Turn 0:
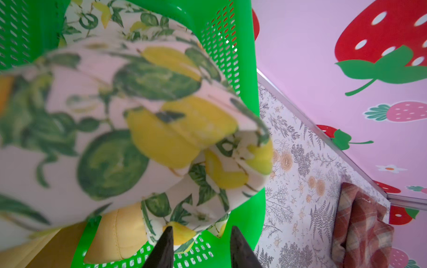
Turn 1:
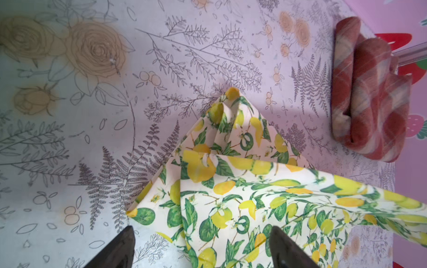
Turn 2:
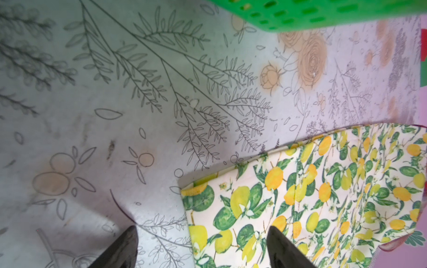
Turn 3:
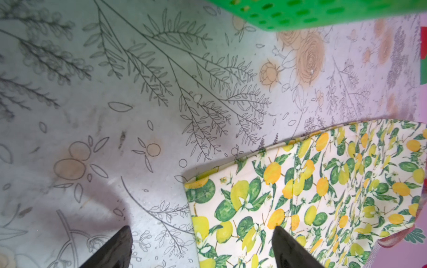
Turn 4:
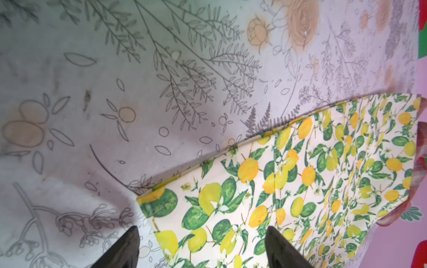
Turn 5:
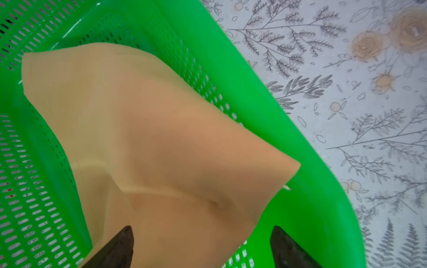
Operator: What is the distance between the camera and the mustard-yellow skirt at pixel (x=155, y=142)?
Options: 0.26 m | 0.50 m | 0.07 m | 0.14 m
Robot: 0.14 m
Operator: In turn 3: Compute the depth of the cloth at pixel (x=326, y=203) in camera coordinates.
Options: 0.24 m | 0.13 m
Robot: 0.24 m
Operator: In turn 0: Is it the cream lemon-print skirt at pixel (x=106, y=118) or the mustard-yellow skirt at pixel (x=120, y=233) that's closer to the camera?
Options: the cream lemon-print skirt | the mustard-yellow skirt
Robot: the cream lemon-print skirt
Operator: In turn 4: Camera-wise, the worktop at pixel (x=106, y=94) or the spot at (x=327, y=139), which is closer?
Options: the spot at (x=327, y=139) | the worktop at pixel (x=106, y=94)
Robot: the worktop at pixel (x=106, y=94)
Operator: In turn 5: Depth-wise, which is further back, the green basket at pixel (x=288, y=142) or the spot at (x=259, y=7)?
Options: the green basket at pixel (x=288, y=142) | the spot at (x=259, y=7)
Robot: the spot at (x=259, y=7)
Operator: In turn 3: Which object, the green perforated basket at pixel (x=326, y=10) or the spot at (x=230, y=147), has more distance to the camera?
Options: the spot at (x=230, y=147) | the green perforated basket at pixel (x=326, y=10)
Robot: the spot at (x=230, y=147)
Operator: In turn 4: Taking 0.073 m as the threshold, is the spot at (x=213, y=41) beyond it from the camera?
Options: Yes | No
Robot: Yes
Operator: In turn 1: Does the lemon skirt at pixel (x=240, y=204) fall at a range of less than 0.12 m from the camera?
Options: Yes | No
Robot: No
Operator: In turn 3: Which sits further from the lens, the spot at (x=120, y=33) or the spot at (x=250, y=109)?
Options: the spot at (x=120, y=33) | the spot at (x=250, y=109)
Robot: the spot at (x=250, y=109)
